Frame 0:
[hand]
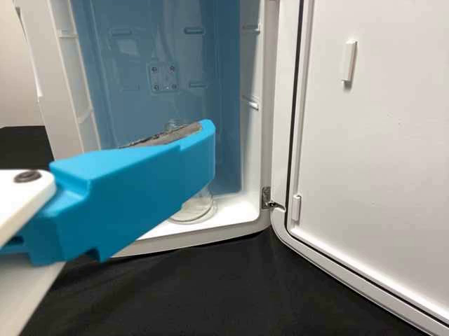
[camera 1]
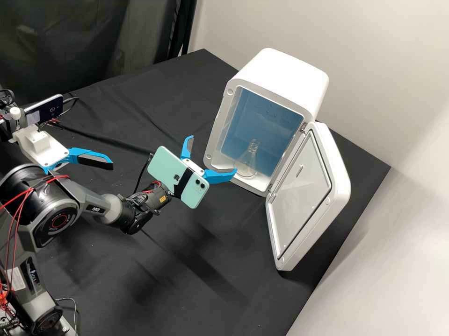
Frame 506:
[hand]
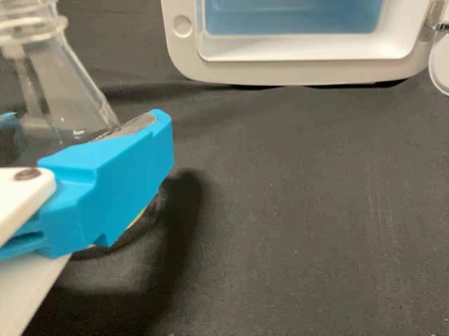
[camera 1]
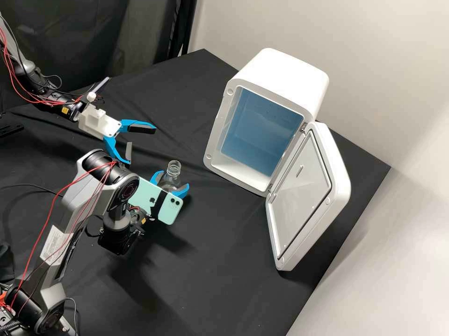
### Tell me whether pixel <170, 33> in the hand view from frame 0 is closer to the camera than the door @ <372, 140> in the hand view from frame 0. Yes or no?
no

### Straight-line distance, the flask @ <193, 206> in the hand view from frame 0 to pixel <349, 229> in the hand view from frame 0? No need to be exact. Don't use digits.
twenty-four centimetres

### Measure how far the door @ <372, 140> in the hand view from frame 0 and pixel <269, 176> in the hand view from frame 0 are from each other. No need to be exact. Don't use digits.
fifteen centimetres

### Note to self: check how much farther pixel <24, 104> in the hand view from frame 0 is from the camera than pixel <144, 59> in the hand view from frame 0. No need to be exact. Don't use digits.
sixty-nine centimetres

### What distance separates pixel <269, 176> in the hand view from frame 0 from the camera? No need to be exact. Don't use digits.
forty-one centimetres

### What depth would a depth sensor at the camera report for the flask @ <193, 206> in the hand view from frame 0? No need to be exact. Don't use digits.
forty-eight centimetres

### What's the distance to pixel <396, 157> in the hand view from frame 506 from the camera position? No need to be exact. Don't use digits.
twenty-two centimetres

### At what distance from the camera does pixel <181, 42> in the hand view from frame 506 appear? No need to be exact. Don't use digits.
thirty centimetres

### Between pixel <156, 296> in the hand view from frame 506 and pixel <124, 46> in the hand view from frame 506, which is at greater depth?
pixel <124, 46> in the hand view from frame 506

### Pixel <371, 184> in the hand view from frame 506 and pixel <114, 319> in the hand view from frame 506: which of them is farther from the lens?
pixel <371, 184> in the hand view from frame 506

